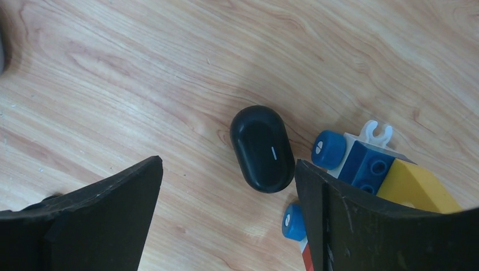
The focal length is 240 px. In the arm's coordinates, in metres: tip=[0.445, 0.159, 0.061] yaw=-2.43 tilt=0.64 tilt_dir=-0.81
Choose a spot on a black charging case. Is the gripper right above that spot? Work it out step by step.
Black charging case: at (258, 135)
Going straight down, the gripper lands at: (230, 149)
Gap right in the image ≈ 0.020 m
Gap up in the image ≈ 0.014 m
Image right, in the arm's axes = (cos(yaw), sin(yaw)) = (cos(-2.43), sin(-2.43)) = (-0.757, -0.653)
Image up, in the arm's axes = (-sin(yaw), cos(yaw)) = (0.653, -0.757)
Move = gap right × image right + gap up × image up = 0.020 × (-0.757, -0.653) + 0.014 × (0.653, -0.757) = (-0.006, -0.024) m
Target = tip + move = (0.445, 0.159) + (-0.006, -0.024) = (0.439, 0.135) m
Length of the move = √((-0.006)² + (-0.024)²) = 0.025 m
Lined up (within 0.02 m)? 0.025 ≥ 0.02, so no
